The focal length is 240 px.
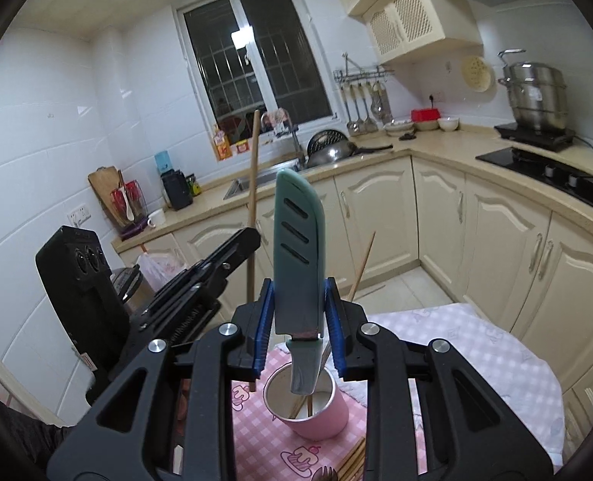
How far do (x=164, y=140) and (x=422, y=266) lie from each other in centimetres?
194.0

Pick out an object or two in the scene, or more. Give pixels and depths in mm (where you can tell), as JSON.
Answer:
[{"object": "fork", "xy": [323, 476]}, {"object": "checked cloth", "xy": [259, 438]}, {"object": "pink cup", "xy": [328, 415], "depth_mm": 201}, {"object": "sheathed knife", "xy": [298, 254], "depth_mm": 109}]

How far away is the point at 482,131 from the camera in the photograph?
38.24 inches

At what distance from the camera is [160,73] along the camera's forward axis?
1.127m

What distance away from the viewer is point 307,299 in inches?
4.49

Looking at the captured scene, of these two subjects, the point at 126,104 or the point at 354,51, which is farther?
the point at 354,51

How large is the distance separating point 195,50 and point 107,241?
4.726 ft

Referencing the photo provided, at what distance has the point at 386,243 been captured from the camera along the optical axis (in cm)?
128.7

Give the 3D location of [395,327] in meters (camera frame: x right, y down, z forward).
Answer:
(0.168, 0.153, 0.362)

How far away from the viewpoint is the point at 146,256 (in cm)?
108.7

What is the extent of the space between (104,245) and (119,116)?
856 mm

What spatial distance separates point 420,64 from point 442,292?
1.590 m

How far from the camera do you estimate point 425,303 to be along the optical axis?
1.160 metres

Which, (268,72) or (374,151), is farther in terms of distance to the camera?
(268,72)

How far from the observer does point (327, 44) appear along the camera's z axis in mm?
1202

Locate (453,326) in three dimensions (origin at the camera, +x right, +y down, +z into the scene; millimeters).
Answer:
(257, 147, 310)

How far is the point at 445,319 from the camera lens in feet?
1.080
